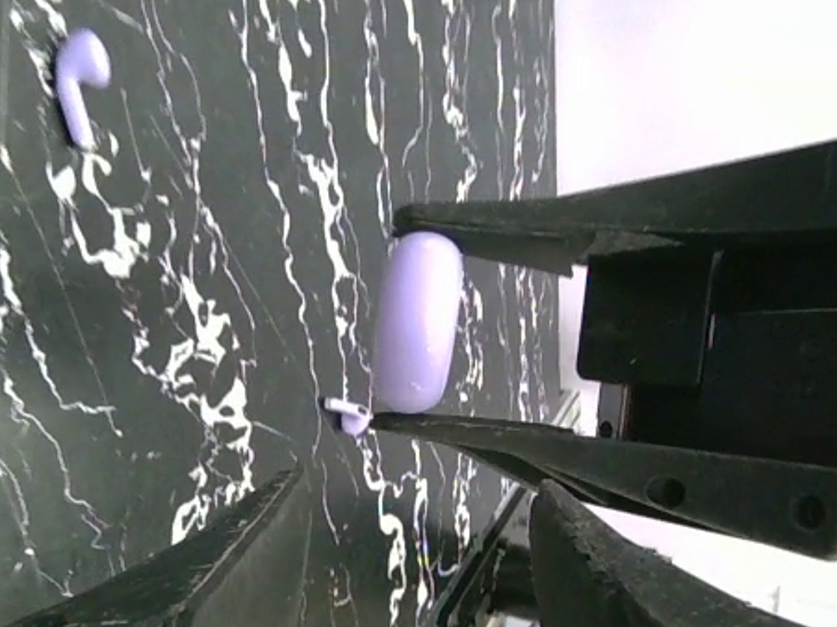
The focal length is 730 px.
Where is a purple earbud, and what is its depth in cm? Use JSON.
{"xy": [80, 63], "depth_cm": 21.2}
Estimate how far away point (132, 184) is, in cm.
24.5
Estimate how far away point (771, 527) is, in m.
0.172
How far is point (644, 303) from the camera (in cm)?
22.5
